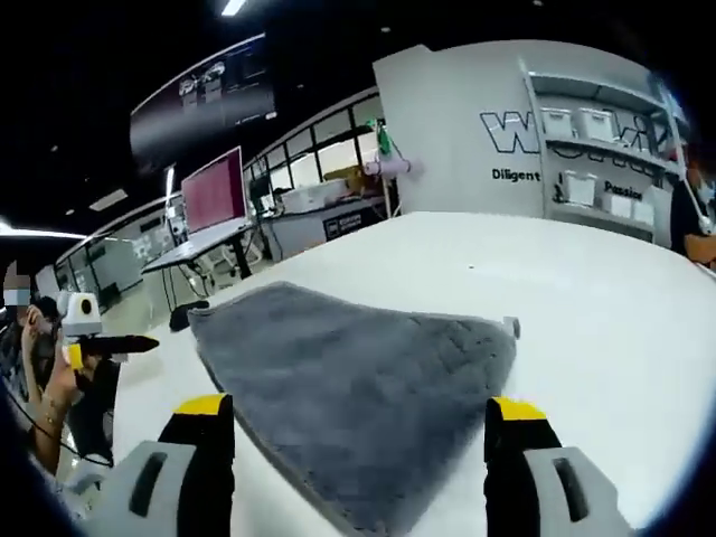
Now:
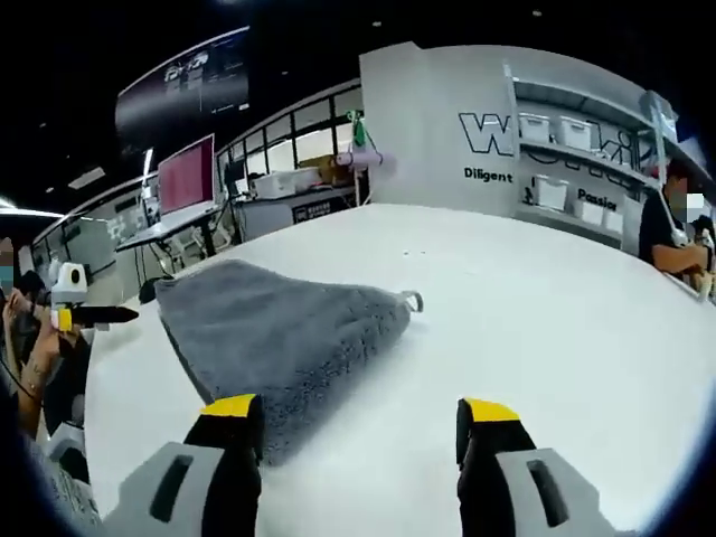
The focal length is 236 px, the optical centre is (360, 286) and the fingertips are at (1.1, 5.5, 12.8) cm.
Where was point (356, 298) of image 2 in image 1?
[460, 332]
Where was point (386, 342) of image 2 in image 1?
[504, 382]
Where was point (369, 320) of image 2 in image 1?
[488, 360]
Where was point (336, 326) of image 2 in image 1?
[446, 368]
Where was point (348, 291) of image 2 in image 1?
[446, 323]
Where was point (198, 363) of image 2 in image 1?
[257, 418]
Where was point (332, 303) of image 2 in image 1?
[430, 339]
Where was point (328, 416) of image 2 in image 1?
[446, 474]
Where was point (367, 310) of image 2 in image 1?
[480, 347]
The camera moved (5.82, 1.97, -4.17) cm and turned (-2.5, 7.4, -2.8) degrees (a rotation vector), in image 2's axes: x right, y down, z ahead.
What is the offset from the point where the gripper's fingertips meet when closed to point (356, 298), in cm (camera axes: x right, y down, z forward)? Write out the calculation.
Same point in image 1: (460, 332)
Lens distortion: small
Without the rotation = (460, 332) rotated by (2.5, -7.4, 2.8) degrees = (423, 323)
Shift in x = 423 − 356 = 67 px
Pixels from centre = 423 − 360 = 63 px
Depth = (focal length × move right − pixels from centre × move ahead) ÷ shift = (236 × 5.82 − 63 × (-4.17)) ÷ 67 = (1373.52 − (-262.71)) ÷ 67 = 1636.23 ÷ 67 = 24.4 cm
Right of the camera = (x − centre x) × depth ÷ focal length = (356 − 360) × 24.4 ÷ 236 = -0.4 cm
Down from the camera = (y − centre y) × depth ÷ focal length = (298 − 286) × 24.4 ÷ 236 = 1.2 cm
From the fingertips = (right, down, depth) − fingertips = (-0.4, 1.2, 24.4) − (1.1, 5.5, 12.8) = (-1.5, -4.3, 11.6) cm
If I closed now, would that point be between the fingertips? no
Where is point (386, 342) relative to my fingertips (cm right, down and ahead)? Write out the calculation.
Same point in image 1: (504, 382)
Lens distortion: too large to triangulate
Estimated depth ≈ 20.2 cm
Right of the camera ≈ 2.3 cm
Down from the camera ≈ 5.0 cm
From the fingertips = (right, down, depth) − fingertips = (2.3, 5.0, 20.2) − (1.1, 5.5, 12.8) = (1.2, -0.5, 7.4) cm
If I closed now, would that point be between the fingertips? no
